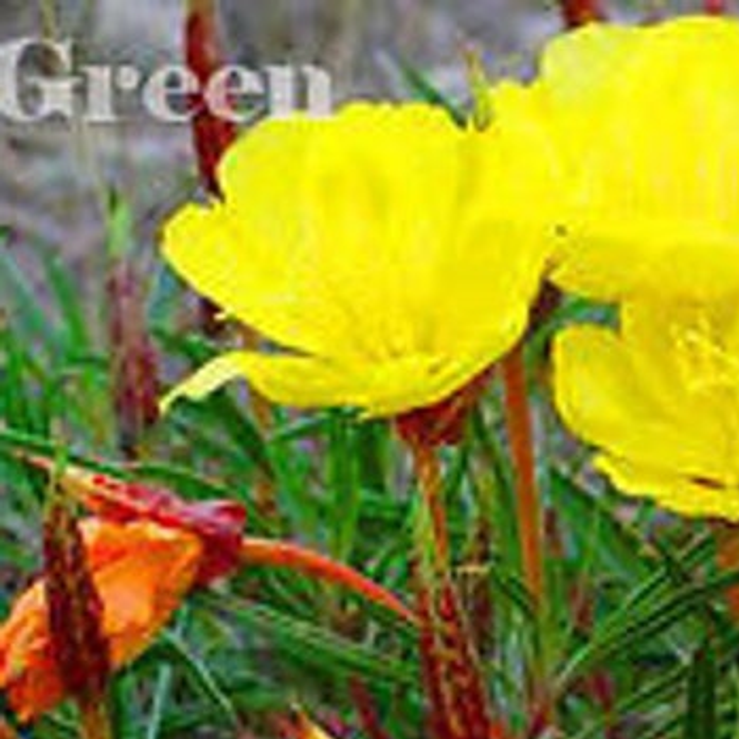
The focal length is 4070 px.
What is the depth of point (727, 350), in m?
0.542
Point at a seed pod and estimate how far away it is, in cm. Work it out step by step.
Position in the image: (73, 606)
Edge pixels: (53, 485), (87, 701)
Size in the image = sqrt((87 - 53)**2 + (701 - 485)**2) = 219 px
Real size ~ 2.9 cm
Depth = focal length * real size / size in the image = 4070 * 2.9 / 219 = 53.9 cm
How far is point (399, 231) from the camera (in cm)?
55.5
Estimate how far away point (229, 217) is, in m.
0.567
